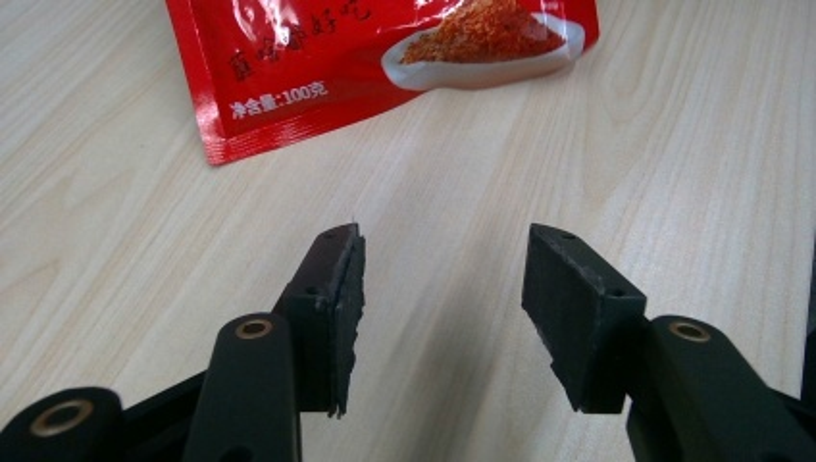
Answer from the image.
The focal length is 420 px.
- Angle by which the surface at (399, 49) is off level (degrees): 55 deg
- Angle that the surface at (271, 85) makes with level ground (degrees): 35 deg
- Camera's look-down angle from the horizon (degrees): 66 deg
